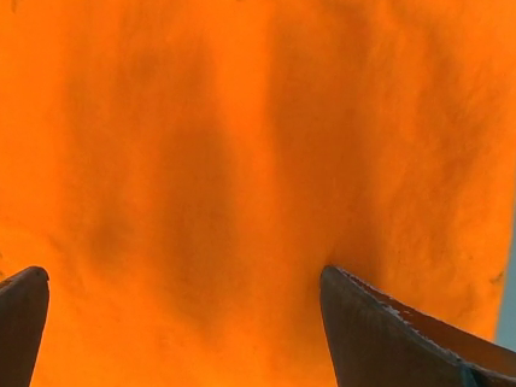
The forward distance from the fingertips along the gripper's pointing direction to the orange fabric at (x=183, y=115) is 4.1 cm.
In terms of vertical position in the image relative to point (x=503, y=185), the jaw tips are further down.
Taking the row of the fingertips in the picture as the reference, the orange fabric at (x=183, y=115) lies above it.
